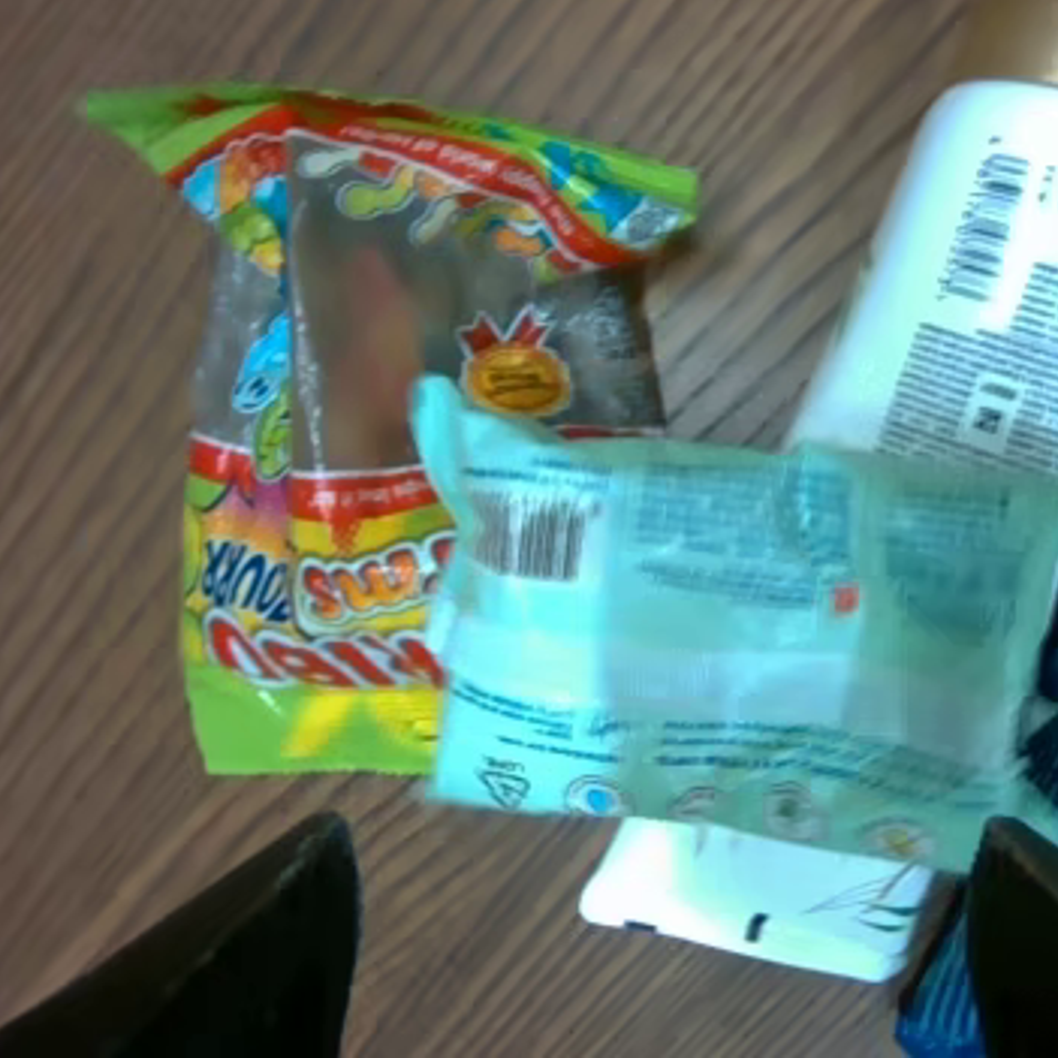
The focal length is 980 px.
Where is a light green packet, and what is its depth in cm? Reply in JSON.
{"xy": [743, 622], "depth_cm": 16.9}
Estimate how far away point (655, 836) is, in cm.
20.9
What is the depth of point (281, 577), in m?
0.21
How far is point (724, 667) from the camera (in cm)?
16.9
